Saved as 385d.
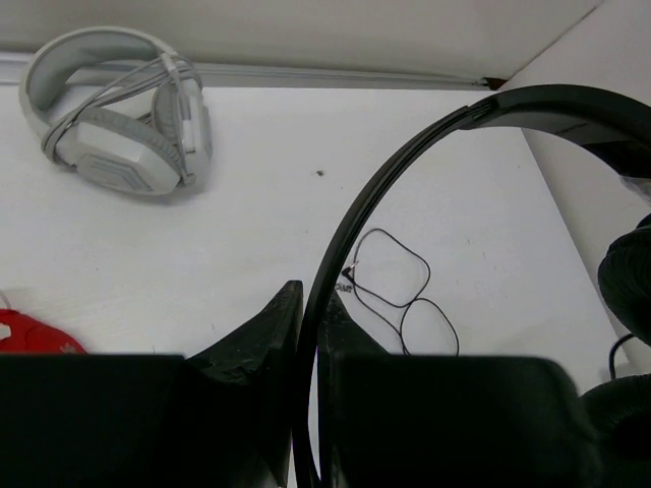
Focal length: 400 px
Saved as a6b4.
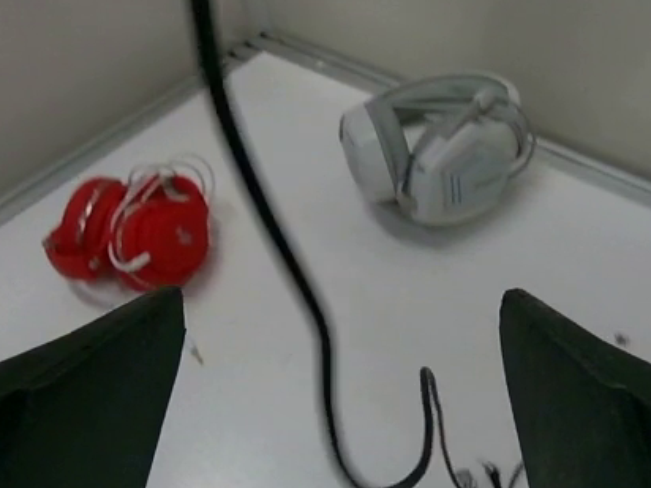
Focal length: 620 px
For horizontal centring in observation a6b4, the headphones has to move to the left.
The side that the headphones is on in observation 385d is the left.
